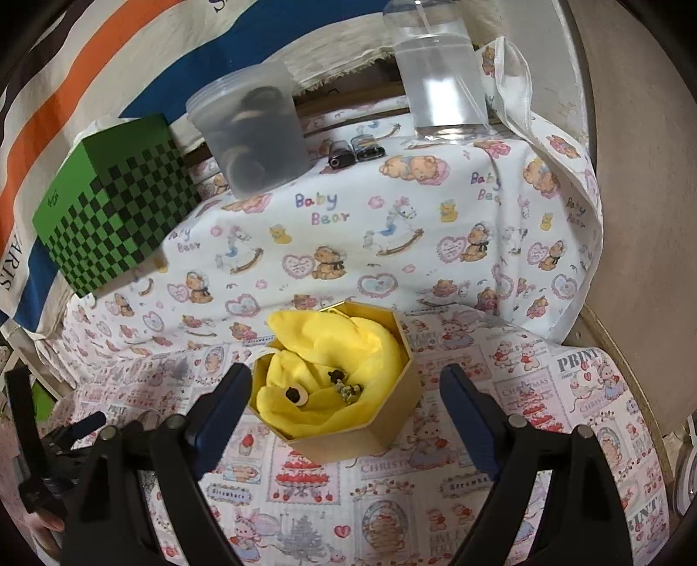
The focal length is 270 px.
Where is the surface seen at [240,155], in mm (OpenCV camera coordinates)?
(-85, -111, 180)

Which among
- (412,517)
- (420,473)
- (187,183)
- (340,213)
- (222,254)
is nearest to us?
(412,517)

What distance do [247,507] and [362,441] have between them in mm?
106

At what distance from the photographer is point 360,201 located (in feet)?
0.597

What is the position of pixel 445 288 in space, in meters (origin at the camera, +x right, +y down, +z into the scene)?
(0.091, -0.006, 0.234)

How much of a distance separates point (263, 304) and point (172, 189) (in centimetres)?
16.6

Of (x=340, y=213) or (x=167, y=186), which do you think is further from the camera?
(x=167, y=186)

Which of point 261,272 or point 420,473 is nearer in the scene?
point 420,473

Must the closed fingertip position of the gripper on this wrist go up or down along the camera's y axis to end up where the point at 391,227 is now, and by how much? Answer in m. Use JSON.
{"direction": "up", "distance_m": 0.086}

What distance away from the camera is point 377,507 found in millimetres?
124

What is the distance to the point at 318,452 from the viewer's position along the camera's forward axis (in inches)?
5.69

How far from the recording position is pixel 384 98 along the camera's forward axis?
0.753 feet

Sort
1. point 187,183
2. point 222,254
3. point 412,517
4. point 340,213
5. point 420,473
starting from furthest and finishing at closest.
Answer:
point 187,183 → point 222,254 → point 340,213 → point 420,473 → point 412,517

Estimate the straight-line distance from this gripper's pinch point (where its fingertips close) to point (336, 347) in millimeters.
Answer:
82

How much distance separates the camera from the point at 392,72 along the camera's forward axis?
267 millimetres

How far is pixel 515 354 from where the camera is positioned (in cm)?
18.7

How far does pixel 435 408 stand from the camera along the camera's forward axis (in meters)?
0.170

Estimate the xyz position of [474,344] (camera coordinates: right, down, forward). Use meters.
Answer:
(0.110, 0.043, 0.208)

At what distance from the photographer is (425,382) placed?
19.1 cm

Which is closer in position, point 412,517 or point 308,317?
point 412,517

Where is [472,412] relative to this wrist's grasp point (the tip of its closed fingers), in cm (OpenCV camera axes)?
(4.2, 0.4, -5.2)

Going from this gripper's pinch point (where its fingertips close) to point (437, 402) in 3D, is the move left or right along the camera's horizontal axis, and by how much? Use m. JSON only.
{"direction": "right", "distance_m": 0.064}

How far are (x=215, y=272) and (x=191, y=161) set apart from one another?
0.161m

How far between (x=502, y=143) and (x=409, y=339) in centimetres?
18.4

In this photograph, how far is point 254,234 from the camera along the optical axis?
202 mm

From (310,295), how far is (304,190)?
0.327ft

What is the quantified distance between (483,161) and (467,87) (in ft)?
0.251
